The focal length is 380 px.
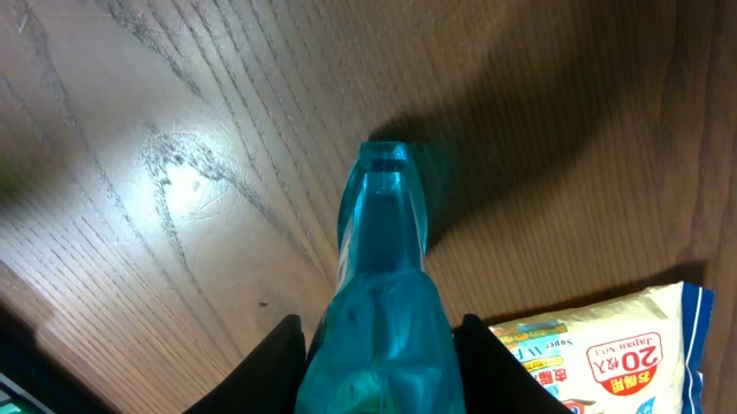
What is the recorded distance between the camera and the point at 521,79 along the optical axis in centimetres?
16.5

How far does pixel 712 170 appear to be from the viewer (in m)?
0.182

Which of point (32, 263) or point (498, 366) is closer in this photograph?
point (498, 366)

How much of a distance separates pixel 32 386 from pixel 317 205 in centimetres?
23.2

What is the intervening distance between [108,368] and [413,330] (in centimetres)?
26.5

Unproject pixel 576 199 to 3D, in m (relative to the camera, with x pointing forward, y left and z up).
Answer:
(0.190, -0.105, 0.004)

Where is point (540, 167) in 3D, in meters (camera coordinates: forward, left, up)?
(0.183, -0.084, 0.020)

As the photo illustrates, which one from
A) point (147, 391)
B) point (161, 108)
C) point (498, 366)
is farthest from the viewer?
point (147, 391)

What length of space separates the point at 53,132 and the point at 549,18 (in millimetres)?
233

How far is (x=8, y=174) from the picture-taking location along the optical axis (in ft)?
0.620

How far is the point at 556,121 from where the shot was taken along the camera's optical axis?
17.3 centimetres

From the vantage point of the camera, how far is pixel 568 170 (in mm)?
184

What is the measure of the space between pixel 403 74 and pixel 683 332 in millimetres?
204

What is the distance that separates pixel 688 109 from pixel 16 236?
34.9 centimetres

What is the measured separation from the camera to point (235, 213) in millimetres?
198

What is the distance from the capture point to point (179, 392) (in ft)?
0.866

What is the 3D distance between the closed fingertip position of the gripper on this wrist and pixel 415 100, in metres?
0.113

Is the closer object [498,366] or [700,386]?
[498,366]

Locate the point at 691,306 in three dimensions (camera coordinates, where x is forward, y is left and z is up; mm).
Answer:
(198, -172, -53)

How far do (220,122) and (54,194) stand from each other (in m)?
0.103

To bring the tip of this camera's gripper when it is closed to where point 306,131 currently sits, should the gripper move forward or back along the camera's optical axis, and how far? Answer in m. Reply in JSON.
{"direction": "forward", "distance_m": 0.082}

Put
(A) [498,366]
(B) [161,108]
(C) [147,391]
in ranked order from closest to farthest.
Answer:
(A) [498,366]
(B) [161,108]
(C) [147,391]

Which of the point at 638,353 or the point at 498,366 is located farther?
the point at 638,353

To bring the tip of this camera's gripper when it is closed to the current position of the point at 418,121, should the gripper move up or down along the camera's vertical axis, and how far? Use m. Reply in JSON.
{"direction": "up", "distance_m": 0.074}

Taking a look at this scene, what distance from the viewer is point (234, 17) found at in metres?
0.156

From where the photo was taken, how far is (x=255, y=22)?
15.6 centimetres

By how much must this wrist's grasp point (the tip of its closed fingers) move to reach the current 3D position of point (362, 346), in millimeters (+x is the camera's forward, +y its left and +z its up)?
(-12, 1, 3)
